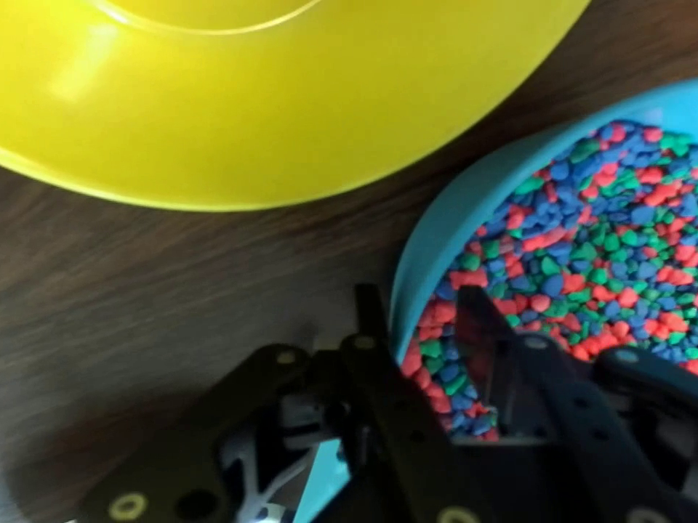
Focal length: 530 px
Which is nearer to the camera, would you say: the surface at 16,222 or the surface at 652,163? the surface at 16,222
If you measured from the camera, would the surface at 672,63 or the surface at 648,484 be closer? the surface at 648,484
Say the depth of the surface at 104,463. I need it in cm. approximately 21.1 centimeters
